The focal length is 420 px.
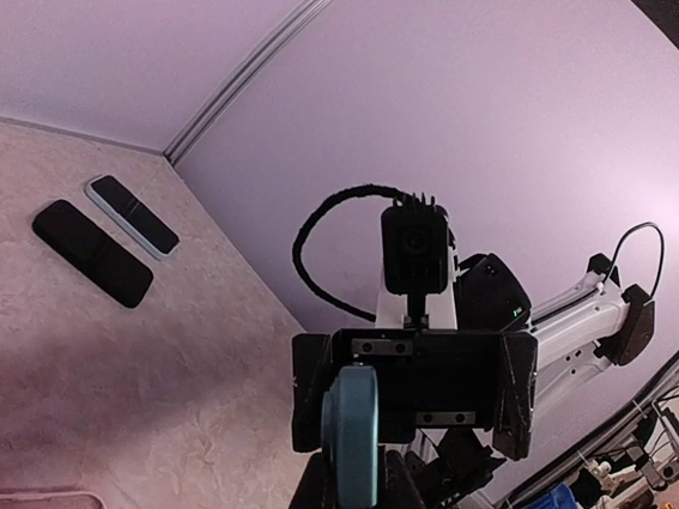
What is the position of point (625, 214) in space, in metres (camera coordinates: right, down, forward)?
(0.522, -0.074, 0.650)

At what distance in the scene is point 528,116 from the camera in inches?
27.21

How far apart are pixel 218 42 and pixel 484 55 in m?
0.50

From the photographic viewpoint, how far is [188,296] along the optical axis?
20.66 inches

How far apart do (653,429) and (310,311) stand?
733 millimetres

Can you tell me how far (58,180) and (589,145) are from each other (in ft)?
2.78

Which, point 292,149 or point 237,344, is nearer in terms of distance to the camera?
point 237,344

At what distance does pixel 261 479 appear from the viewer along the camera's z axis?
37.7 cm

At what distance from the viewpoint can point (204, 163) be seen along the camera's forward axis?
862mm

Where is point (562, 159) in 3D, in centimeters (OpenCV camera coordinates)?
(40.0, -17.2, 67.9)

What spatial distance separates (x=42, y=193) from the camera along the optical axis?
1.356 feet

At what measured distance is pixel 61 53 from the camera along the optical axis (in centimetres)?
45.9

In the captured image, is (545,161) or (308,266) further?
(308,266)

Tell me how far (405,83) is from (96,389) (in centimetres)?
70.2

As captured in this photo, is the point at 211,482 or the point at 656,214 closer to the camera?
the point at 211,482

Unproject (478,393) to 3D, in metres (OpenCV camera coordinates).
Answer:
(0.081, 0.081, 0.229)

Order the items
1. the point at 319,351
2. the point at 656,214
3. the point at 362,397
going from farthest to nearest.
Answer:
1. the point at 656,214
2. the point at 319,351
3. the point at 362,397

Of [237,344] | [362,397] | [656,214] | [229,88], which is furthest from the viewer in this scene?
[229,88]

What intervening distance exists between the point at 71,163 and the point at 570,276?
0.83 meters

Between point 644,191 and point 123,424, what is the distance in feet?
2.81

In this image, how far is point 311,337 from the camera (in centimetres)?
23.1

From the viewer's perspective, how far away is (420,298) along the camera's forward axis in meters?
0.24

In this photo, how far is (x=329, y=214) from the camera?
0.79 meters
